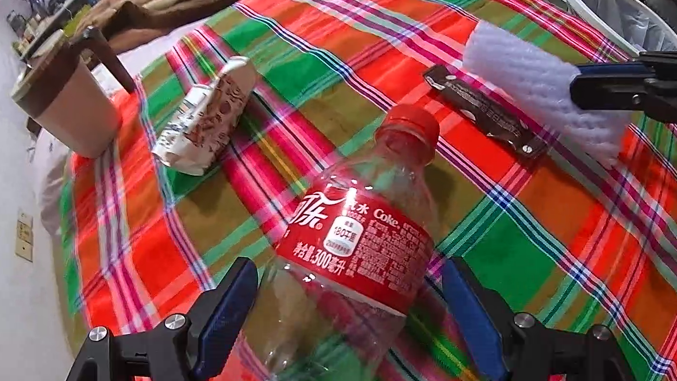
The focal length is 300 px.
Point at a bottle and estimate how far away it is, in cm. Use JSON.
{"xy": [340, 284], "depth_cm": 9.1}
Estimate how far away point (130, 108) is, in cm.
25.9
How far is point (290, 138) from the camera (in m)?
0.189
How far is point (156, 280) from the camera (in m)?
0.155
